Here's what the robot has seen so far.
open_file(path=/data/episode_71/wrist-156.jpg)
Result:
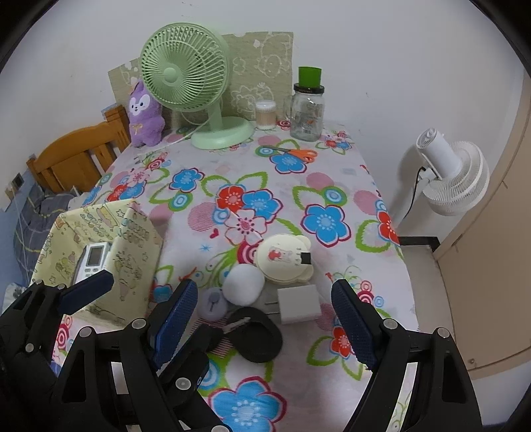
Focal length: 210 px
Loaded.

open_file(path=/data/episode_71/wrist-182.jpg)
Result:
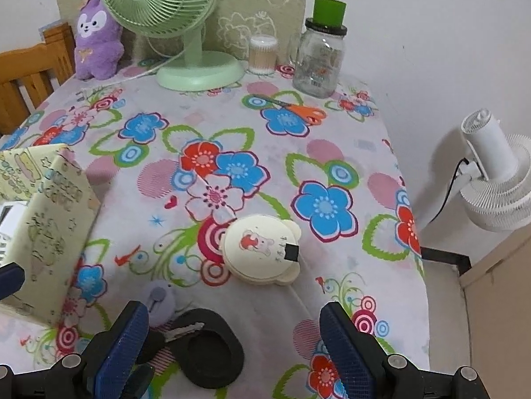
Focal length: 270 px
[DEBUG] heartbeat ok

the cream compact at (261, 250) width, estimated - 0.074 meters.
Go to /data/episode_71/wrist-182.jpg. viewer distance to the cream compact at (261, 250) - 0.255 meters.
